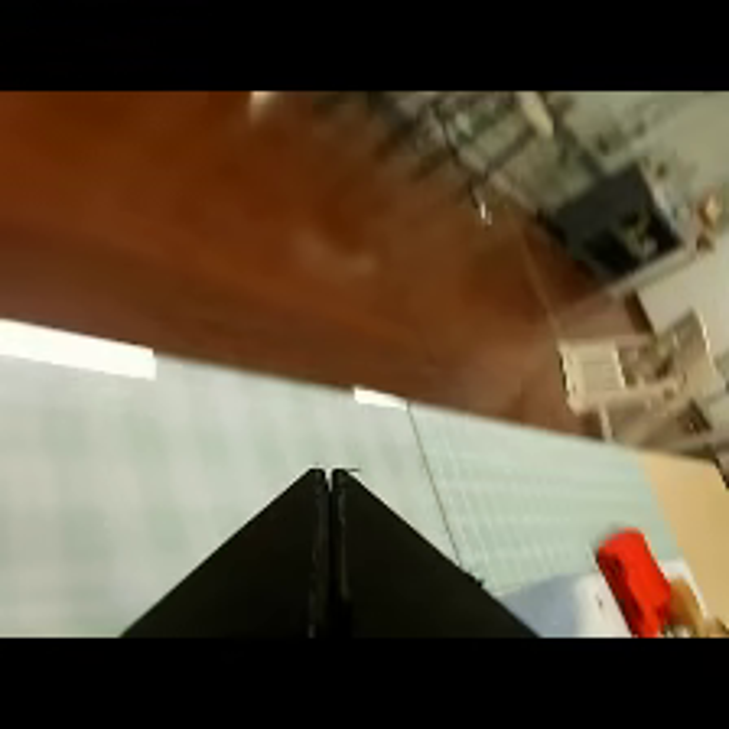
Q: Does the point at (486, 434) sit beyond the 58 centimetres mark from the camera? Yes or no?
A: Yes.
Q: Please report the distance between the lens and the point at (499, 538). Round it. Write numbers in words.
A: One hundred six centimetres.
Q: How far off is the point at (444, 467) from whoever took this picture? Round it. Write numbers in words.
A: One hundred two centimetres.
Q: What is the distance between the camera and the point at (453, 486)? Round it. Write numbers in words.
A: One hundred two centimetres.
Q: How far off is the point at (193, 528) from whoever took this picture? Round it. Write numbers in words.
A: Sixty-four centimetres.
